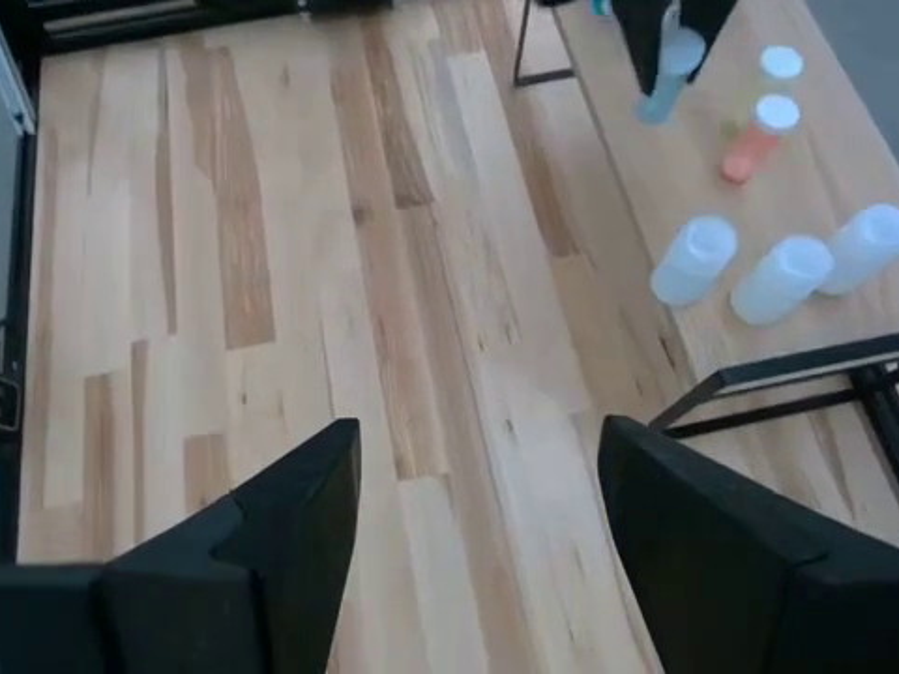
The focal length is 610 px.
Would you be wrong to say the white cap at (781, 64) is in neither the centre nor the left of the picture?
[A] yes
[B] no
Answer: B
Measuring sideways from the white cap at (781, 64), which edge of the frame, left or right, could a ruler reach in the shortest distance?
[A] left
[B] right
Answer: B
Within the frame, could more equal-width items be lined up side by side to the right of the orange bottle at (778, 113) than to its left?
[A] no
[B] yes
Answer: A
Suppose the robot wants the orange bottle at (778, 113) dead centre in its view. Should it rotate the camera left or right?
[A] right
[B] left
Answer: A
